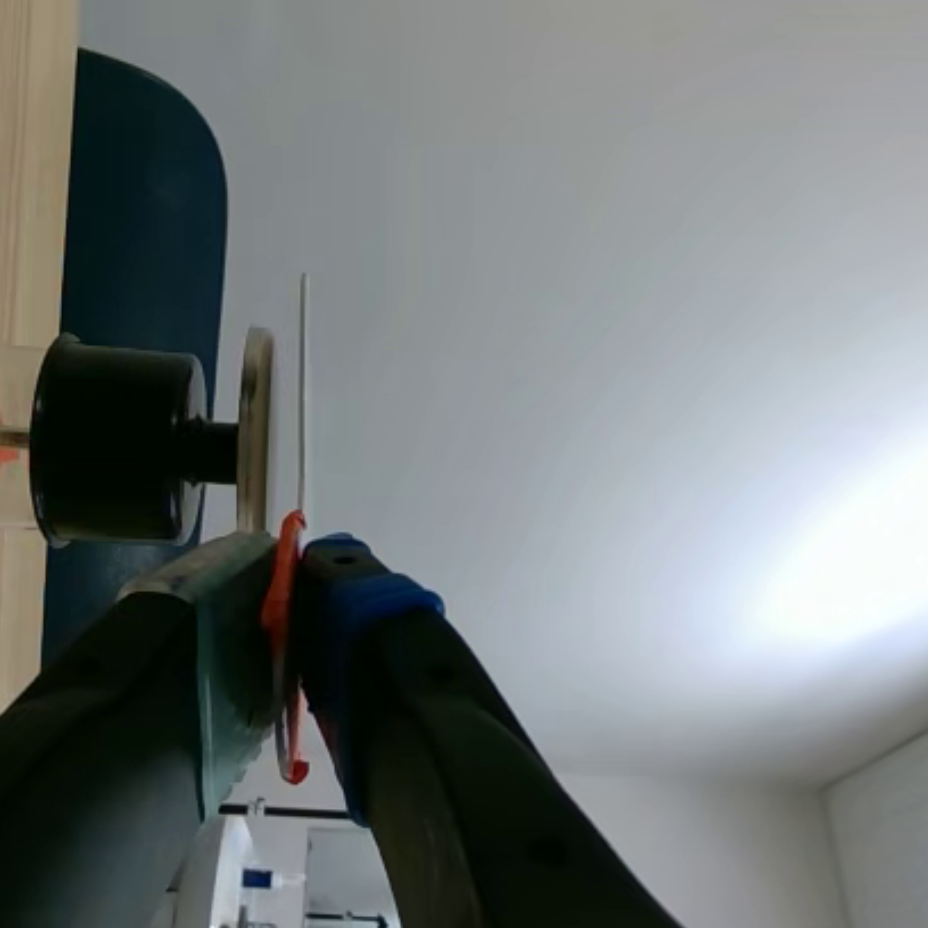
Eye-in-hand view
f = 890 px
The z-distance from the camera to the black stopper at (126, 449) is fifteen centimetres.
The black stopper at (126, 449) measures four centimetres across.
